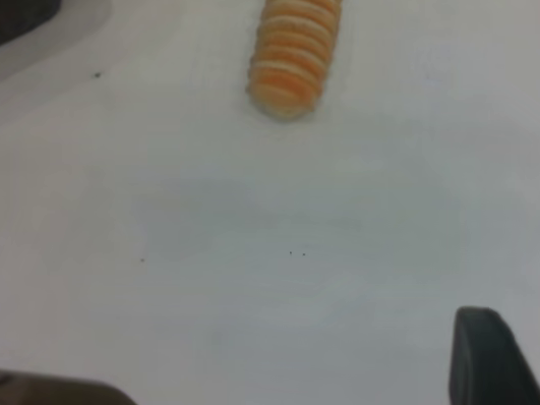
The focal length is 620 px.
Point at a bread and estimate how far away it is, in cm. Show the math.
Location: (295, 40)
Opposite edges: (256, 32), (335, 49)
Size in the image = sqrt((335 - 256)^2 + (49 - 32)^2) = 81 px
Real size ≈ 6.5 cm
Depth = focal length * real size / size in the image = 620 * 6.5 / 81 = 49.8 cm
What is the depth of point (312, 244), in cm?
45.1
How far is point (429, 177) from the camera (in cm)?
47.7
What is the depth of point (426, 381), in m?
0.411
